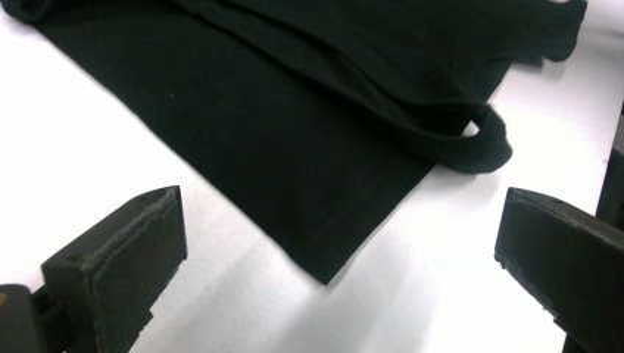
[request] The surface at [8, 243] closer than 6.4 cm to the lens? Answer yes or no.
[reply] no
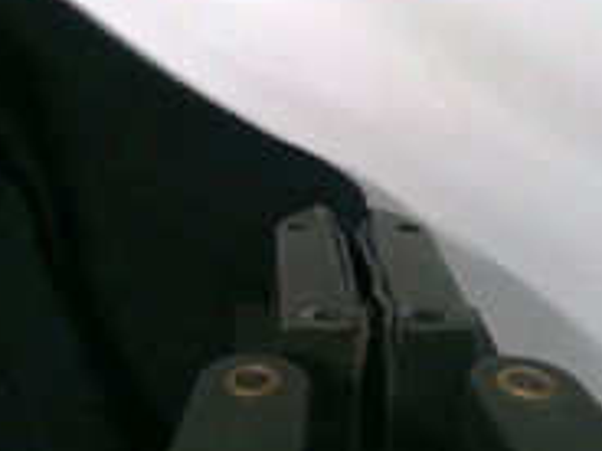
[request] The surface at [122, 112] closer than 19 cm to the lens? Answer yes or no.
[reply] yes
